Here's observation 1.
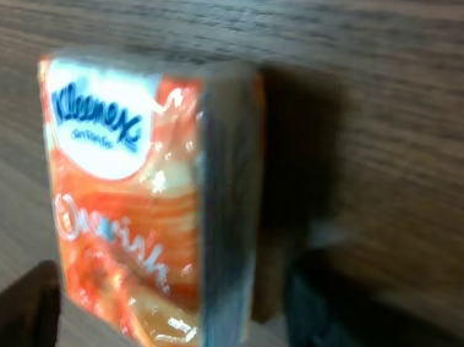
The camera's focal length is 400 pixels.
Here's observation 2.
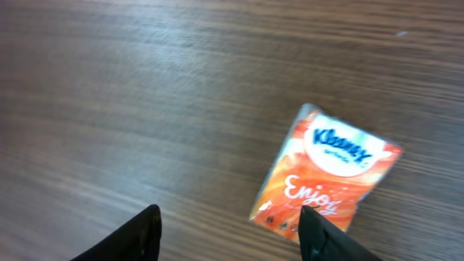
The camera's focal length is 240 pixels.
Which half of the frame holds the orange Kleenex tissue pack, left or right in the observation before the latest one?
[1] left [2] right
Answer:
1
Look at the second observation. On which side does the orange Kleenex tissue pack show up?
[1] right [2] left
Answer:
1
